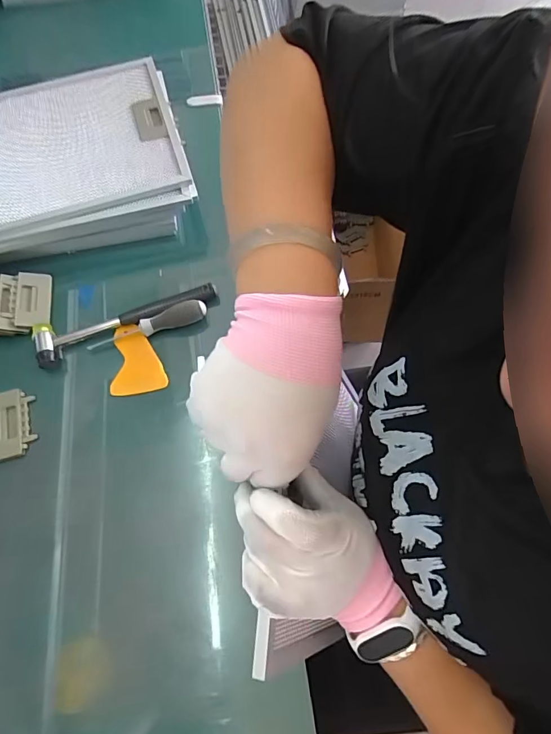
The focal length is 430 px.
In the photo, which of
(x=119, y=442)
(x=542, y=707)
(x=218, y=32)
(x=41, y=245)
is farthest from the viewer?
(x=218, y=32)

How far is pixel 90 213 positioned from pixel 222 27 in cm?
90.5

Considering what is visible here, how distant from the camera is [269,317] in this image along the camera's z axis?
250 millimetres

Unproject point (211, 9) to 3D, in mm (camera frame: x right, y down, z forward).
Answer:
(-164, -917, 1108)

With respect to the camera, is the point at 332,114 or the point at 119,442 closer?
the point at 332,114

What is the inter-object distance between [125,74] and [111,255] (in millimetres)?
287

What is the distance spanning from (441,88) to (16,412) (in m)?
0.546

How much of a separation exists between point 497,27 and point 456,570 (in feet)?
1.006

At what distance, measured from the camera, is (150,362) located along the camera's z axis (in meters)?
0.551

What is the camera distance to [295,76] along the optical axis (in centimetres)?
28.3

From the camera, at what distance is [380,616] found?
1.035ft

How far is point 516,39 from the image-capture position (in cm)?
22.6

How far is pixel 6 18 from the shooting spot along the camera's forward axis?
0.839 metres

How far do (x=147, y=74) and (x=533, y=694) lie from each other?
33.43 inches

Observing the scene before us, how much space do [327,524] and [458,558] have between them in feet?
0.264

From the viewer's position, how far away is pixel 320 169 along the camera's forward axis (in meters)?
0.298

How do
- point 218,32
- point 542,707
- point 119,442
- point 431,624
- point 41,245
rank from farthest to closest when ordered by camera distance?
point 218,32
point 41,245
point 119,442
point 431,624
point 542,707

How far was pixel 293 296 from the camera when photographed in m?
0.251

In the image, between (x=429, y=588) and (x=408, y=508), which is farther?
(x=408, y=508)

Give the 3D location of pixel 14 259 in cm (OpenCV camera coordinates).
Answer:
(-37.8, -15.6, 62.5)

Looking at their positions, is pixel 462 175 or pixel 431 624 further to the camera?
pixel 431 624

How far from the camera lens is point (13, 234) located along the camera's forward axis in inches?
22.48

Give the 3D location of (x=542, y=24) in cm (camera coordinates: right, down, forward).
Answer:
(13.7, -17.5, 22.1)
